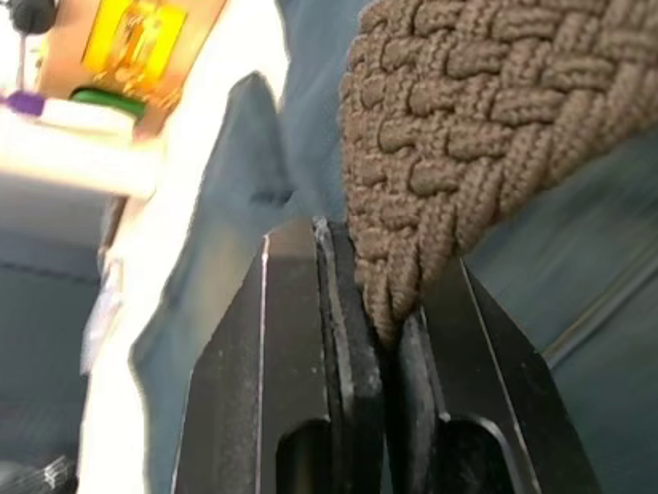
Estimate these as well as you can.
Input: Between point column 368, row 114 and point column 120, row 227, how much farther out is the latter (cm)?
Output: 77.5 cm
Input: quick q: point column 606, row 50 under 7.5 cm from the cam? Return a boolean.
Output: true
Input: From point column 144, row 48, how far is point column 368, row 114 (cm)?
Output: 58.3 cm
Input: Tell me the distance from the viewpoint to point column 463, row 277. In cm, please.
Output: 7.3 cm
Input: What's the as-the-crow-flies distance from point column 439, row 267 to point column 272, row 77 (cm)?
Output: 39.1 cm
